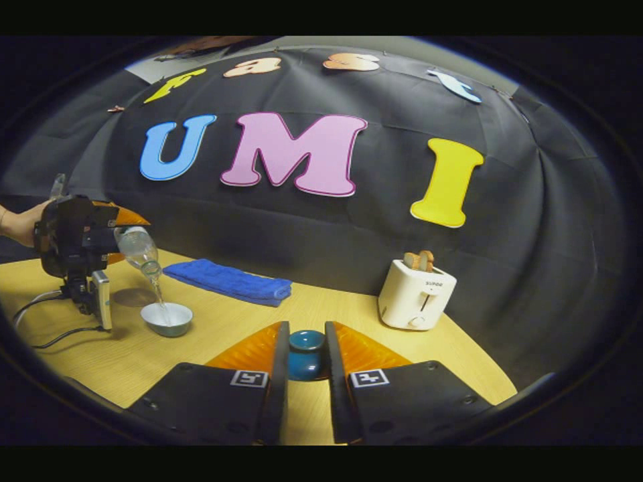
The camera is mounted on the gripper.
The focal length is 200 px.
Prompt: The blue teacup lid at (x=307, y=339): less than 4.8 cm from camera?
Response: No.

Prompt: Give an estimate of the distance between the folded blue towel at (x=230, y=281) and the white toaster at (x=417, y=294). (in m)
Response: 0.430

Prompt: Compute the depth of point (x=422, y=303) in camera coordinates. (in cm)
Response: 34.6

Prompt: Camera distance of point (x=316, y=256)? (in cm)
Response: 55.2

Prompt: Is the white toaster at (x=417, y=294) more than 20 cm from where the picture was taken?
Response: Yes.

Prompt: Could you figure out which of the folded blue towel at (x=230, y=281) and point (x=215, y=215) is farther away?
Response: point (x=215, y=215)

